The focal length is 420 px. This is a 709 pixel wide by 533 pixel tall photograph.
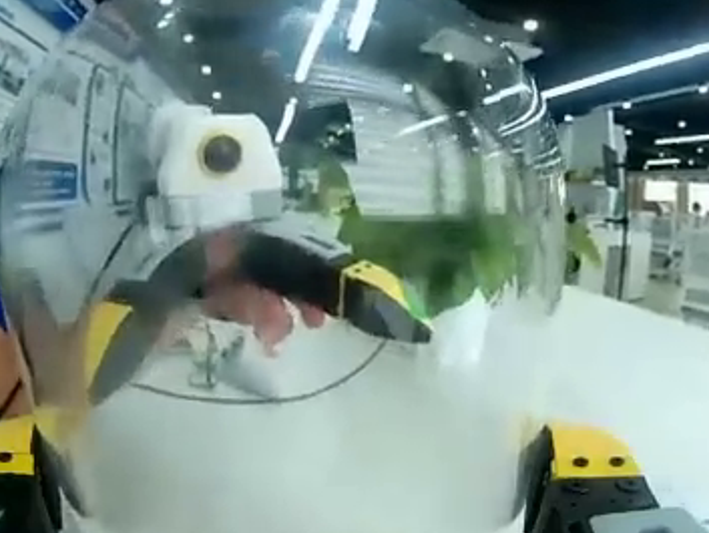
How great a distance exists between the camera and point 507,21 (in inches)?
125.22

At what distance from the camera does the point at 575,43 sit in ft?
10.565

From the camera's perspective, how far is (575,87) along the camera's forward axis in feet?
13.497

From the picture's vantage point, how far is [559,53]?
11.420 ft

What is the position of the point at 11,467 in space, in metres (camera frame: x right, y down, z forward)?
(-0.070, 0.047, 0.061)

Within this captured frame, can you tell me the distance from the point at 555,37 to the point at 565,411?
12.856ft

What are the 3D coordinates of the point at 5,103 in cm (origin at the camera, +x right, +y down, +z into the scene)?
(-180.0, -80.9, 152.9)

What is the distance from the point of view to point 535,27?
10.346 ft

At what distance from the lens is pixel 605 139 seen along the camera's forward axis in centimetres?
379.1

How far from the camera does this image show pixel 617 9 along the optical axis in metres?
2.507

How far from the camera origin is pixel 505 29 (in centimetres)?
331.1

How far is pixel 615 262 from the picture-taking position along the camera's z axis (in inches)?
129.21

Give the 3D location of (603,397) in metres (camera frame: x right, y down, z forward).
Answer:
(0.351, 0.189, 0.501)
